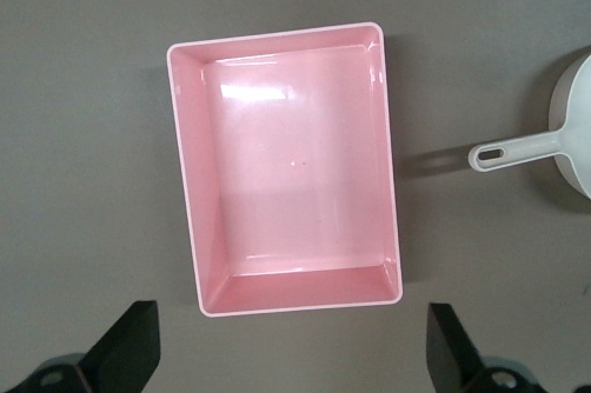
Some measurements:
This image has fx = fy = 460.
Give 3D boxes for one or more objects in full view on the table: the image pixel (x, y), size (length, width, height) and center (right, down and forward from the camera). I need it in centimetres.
pink plastic tray: [284, 145], [32.7, 24.9, 8.1], [-0.6, -3.3, 57.8] cm

